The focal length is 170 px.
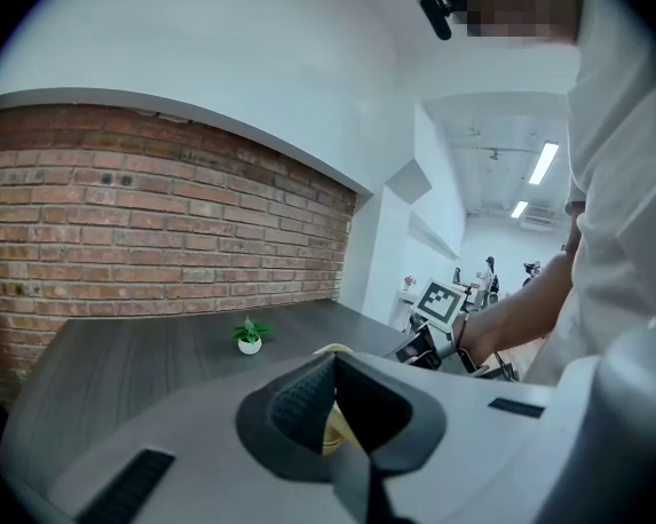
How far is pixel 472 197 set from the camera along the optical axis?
3.56m

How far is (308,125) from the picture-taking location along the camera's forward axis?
22.81 inches

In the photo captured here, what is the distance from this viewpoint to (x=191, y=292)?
53.3cm

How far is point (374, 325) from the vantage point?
2.466 feet

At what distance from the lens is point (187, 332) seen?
1.411 ft

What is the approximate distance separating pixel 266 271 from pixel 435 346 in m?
0.68

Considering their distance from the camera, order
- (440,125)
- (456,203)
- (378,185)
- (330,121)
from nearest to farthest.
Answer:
(330,121) → (378,185) → (440,125) → (456,203)

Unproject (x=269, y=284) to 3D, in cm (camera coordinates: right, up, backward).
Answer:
(-26.5, -10.1, -75.8)

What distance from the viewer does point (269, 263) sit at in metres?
0.74

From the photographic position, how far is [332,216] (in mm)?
949

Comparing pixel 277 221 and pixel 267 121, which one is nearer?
pixel 267 121

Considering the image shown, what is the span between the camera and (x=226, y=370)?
340 mm

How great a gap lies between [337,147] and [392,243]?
65.6cm

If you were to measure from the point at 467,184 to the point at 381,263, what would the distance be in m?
3.94

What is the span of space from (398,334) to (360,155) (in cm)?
89.2

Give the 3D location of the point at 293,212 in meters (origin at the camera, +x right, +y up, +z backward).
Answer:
(-0.159, 0.231, -0.777)

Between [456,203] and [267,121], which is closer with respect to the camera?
[267,121]

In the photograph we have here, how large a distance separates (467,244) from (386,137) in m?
5.33

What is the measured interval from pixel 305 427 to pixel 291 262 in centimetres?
77.3

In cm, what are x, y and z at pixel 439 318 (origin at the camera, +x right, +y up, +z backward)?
(16.1, -8.2, -21.8)

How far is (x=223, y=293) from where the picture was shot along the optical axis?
61.9 centimetres

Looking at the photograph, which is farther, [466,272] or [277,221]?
[466,272]

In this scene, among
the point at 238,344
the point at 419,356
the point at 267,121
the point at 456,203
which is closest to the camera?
the point at 419,356
